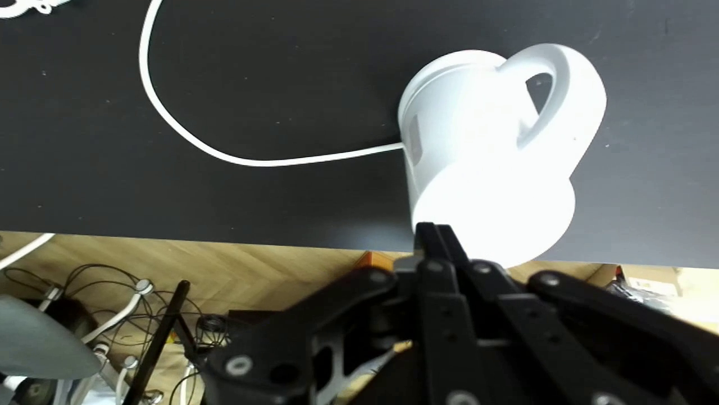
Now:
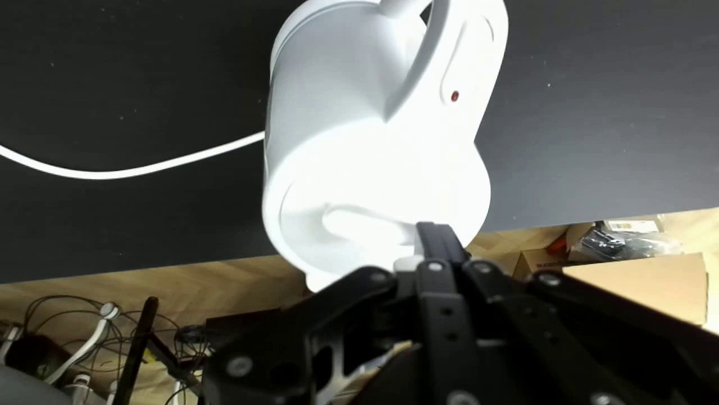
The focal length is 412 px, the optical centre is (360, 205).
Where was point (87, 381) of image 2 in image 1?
[106, 352]
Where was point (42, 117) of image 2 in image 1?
[222, 113]
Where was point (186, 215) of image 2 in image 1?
[296, 204]
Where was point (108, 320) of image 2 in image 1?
[141, 296]
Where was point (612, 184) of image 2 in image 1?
[646, 233]
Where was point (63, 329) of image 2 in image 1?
[96, 297]
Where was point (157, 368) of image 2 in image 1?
[172, 351]
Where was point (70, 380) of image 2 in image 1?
[93, 347]
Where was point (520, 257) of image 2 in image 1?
hidden
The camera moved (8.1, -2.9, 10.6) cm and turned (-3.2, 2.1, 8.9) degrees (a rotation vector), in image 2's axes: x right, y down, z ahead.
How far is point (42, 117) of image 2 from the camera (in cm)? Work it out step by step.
Same point in image 1: (222, 113)
Lens distortion: small
Without the rotation = (222, 113) rotated by (3.2, -2.1, -8.9) degrees = (188, 112)
Parallax in x = 188 − 42 = 146 px
Pixels from centre = 188 − 360 = -172 px
Depth = (focal length × move right − pixels from centre × move ahead) ÷ parallax = (412 × 8.1 − (-172) × 10.6) ÷ 146 = (3337.2 − (-1823.2)) ÷ 146 = 5160.4 ÷ 146 = 35.3 cm
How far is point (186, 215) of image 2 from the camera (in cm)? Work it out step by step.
Same point in image 1: (296, 204)
Lens distortion: small
Without the rotation = (296, 204) rotated by (3.2, -2.1, -8.9) degrees = (279, 192)
Parallax in x = 279 − 186 = 93 px
Pixels from centre = 279 − 360 = -81 px
Depth = (focal length × move right − pixels from centre × move ahead) ÷ parallax = (412 × 8.1 − (-81) × 10.6) ÷ 93 = (3337.2 − (-858.6)) ÷ 93 = 4195.8 ÷ 93 = 45.1 cm
